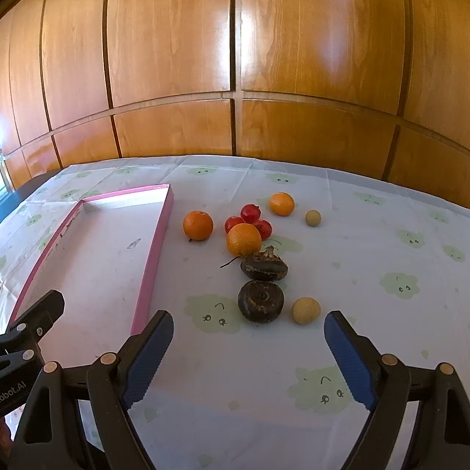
[request] If your gaze crosses the photo side to side and lands on the orange located at (199, 226) earlier than the round fruit located at (282, 203), which edge is it heading toward, left or right?
A: right
B: left
[reply] A
[request] The shallow pink-edged tray located at (101, 257) would end up on which side, left or right, if the picture were turned through 360°?
A: right
B: left
[reply] B
[request] If detections are sorted by top-left-origin y in descending order, which comes first, the round fruit located at (282, 203) or the dark fruit located at (260, 300)?
A: the dark fruit
B: the round fruit
[reply] A
[request] To push the round fruit located at (282, 203) away from the orange located at (199, 226), which side of the round fruit located at (282, 203) does my hand go on, right or left, from the camera's view?
A: left
B: right
[reply] A
[request] If the gripper traveled in a straight line from the camera to each object, which trip would be longer, the round fruit located at (282, 203) or the dark fruit located at (260, 300)?
A: the round fruit
B: the dark fruit
[reply] A
[request] Cutting a taut straight cable from the camera to each object, which object, the dark fruit located at (260, 300) or the round fruit located at (282, 203), gets the longer cable?
A: the dark fruit
B: the round fruit
[reply] B
